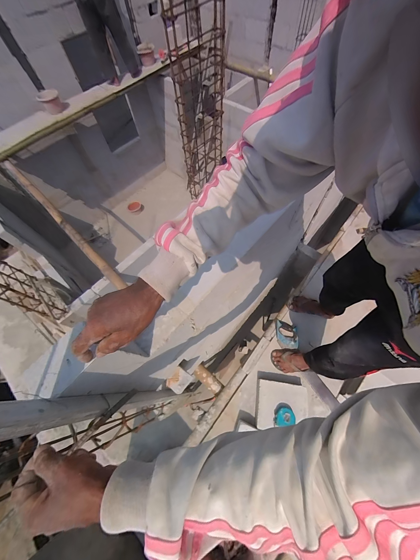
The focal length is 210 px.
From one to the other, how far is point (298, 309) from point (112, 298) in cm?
113.8

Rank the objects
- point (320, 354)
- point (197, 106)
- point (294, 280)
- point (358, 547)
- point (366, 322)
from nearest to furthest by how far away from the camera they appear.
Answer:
point (358, 547), point (366, 322), point (320, 354), point (197, 106), point (294, 280)

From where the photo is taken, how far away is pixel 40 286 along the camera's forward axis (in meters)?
1.450

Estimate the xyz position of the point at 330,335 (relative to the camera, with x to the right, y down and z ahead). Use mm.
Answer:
(692, 322, 1231)

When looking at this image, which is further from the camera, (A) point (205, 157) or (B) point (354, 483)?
(A) point (205, 157)

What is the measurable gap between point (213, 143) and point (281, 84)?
1.635m

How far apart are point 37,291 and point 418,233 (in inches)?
71.00

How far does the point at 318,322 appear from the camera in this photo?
121.3cm

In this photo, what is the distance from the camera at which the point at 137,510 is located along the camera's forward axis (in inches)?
8.84

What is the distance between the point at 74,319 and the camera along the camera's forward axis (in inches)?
61.00

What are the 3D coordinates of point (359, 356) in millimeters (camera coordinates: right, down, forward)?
(438, 223, 624)

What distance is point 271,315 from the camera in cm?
284.3

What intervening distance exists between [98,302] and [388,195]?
34.7 cm

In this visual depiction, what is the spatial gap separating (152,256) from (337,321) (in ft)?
4.603

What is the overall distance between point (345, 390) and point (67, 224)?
2.301 meters

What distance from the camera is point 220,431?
3.249 feet

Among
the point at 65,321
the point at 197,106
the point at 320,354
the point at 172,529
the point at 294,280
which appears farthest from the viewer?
the point at 294,280

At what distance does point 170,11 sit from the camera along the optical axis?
95.6 cm

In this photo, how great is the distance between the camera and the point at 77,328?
0.358 meters

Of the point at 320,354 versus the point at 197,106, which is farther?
the point at 197,106

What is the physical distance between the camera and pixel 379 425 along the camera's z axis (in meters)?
0.184

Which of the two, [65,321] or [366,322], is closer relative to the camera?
[366,322]

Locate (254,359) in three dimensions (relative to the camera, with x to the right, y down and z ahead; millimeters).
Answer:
(241, 425, 1149)
